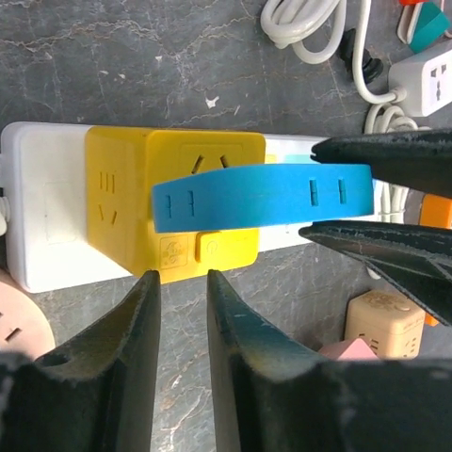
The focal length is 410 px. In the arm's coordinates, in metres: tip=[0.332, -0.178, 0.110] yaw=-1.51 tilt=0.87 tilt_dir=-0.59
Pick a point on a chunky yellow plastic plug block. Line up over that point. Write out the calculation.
Chunky yellow plastic plug block: pixel (137, 157)
Spot straight below the gripper: (78, 228)
Offset right in the picture ≈ -0.008 m, ignoring height (the point only appears right of the landing spot because of the viewpoint)
Offset up in the picture ≈ 0.044 m
Picture right, in the arm's axes = (cos(yaw), sin(yaw)) = (cos(-1.51), sin(-1.51)) = (0.061, -0.998)
Picture up, in the arm's axes = (-sin(yaw), cos(yaw)) = (0.998, 0.061)
Move = offset right * picture right + offset up * picture up = -0.008 * (0.061, -0.998) + 0.044 * (0.998, 0.061) = (0.043, 0.011) m
Target = tip + move = (0.332, -0.178) + (0.043, 0.011) = (0.375, -0.167) m
Length of the move = sqrt(0.043^2 + 0.011^2) = 0.044 m
Lined up before the move (within 0.02 m)? 0.044 >= 0.02, so no
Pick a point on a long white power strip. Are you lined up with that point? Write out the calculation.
Long white power strip: pixel (35, 169)
Spot straight below the gripper: (78, 228)
Offset right in the picture ≈ -0.030 m
Offset up in the picture ≈ 0.037 m
Picture right, in the arm's axes = (cos(yaw), sin(yaw)) = (cos(-1.51), sin(-1.51)) = (0.061, -0.998)
Picture up, in the arm's axes = (-sin(yaw), cos(yaw)) = (0.998, 0.061)
Move = offset right * picture right + offset up * picture up = -0.030 * (0.061, -0.998) + 0.037 * (0.998, 0.061) = (0.035, 0.032) m
Target = tip + move = (0.332, -0.178) + (0.035, 0.032) = (0.367, -0.146) m
Length of the move = sqrt(0.035^2 + 0.032^2) = 0.047 m
Lined up (within 0.02 m)? 0.047 >= 0.02, so no
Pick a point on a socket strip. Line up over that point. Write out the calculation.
Socket strip: pixel (423, 74)
Spot straight below the gripper: (78, 228)
Offset right in the picture ≈ 0.307 m
Offset up in the picture ≈ 0.101 m
Picture right, in the arm's axes = (cos(yaw), sin(yaw)) = (cos(-1.51), sin(-1.51)) = (0.061, -0.998)
Picture up, in the arm's axes = (-sin(yaw), cos(yaw)) = (0.998, 0.061)
Move = offset right * picture right + offset up * picture up = 0.307 * (0.061, -0.998) + 0.101 * (0.998, 0.061) = (0.120, -0.300) m
Target = tip + move = (0.332, -0.178) + (0.120, -0.300) = (0.452, -0.478) m
Length of the move = sqrt(0.120^2 + (-0.300)^2) = 0.323 m
Lined up before the move (within 0.02 m)? 0.323 >= 0.02, so no
